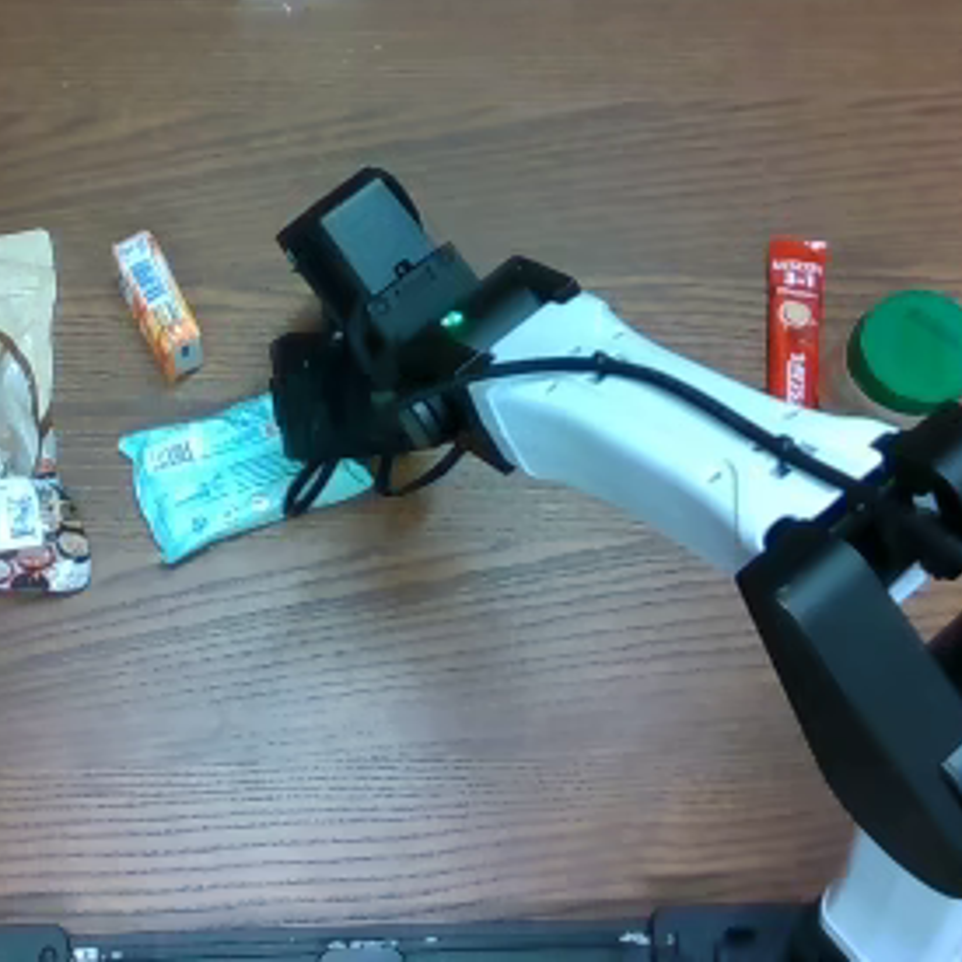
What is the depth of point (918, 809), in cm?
47.0
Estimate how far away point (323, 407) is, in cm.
82.0
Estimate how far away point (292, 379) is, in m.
0.817
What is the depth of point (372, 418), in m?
0.782
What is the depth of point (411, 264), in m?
0.713
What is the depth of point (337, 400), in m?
0.807
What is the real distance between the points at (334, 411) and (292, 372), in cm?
2.9
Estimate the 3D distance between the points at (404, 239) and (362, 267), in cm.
2.3
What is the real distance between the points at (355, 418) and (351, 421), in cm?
0.7
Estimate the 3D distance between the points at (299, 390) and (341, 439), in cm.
3.3
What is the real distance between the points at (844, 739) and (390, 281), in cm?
29.6
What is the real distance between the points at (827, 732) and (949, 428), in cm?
10.1
